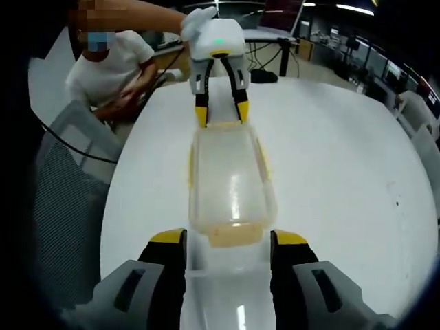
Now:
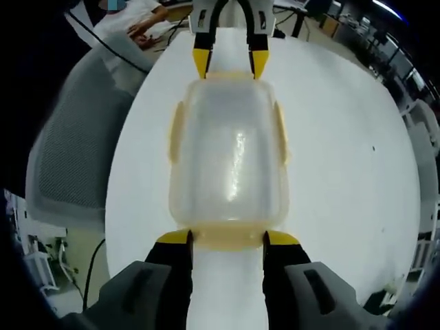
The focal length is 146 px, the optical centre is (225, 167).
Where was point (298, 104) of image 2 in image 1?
[320, 200]
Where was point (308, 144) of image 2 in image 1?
[334, 256]
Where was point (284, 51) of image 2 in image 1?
[283, 103]
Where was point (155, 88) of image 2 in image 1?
[125, 194]
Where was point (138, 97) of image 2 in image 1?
[108, 205]
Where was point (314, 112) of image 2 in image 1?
[339, 202]
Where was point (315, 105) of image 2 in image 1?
[339, 188]
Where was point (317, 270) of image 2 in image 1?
on the gripper
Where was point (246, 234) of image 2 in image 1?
moved
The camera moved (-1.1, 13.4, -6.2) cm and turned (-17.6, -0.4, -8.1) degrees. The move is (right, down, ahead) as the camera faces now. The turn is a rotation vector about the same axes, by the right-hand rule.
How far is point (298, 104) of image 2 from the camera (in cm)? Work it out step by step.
In image 1: (320, 200)
Lens distortion: too large to triangulate
Depth by eye ≈ 24.3 cm
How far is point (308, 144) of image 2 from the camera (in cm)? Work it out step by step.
In image 1: (334, 256)
Lens distortion: too large to triangulate
Depth by eye ≈ 21.8 cm
